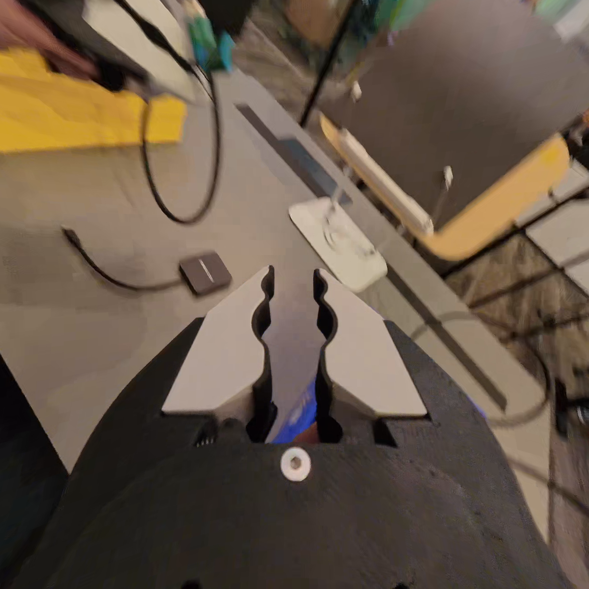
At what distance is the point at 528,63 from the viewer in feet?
1.301

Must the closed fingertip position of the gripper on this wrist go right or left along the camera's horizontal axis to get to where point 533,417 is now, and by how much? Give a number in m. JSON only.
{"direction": "right", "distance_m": 0.531}

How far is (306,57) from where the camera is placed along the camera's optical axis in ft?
10.697

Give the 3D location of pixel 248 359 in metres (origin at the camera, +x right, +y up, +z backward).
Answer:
(-0.014, -0.020, -0.078)

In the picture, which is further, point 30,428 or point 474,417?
point 30,428

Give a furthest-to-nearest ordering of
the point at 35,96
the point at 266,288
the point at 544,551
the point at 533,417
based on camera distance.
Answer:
the point at 533,417
the point at 35,96
the point at 266,288
the point at 544,551

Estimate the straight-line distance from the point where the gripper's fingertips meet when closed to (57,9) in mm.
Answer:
223

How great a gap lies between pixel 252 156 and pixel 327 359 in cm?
61.0

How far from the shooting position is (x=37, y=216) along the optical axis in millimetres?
313

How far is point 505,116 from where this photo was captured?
1.256 ft

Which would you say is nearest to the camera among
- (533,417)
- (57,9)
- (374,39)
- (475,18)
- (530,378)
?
(57,9)

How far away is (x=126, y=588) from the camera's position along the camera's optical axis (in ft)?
0.118

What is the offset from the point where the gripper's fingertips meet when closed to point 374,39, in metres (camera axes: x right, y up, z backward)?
(1.100, 3.483, -3.236)

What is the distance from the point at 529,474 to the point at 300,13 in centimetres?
443.2

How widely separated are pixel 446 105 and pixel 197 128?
479 mm

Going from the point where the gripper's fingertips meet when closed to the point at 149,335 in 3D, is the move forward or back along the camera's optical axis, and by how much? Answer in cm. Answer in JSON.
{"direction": "forward", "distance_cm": 15.0}

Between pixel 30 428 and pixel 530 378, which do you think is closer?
pixel 30 428

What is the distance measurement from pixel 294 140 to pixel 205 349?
76.0cm

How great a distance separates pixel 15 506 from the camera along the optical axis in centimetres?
24.4

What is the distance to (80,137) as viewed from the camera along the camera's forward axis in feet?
1.229

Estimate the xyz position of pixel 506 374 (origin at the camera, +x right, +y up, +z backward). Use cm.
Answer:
(50.2, -18.9, -58.6)

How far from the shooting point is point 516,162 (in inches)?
14.73

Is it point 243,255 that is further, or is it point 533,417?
point 533,417

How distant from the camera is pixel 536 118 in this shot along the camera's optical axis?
1.239ft

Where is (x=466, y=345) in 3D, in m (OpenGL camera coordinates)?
(0.400, -0.118, -0.573)

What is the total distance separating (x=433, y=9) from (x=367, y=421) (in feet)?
2.090

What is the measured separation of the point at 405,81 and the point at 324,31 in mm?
3731
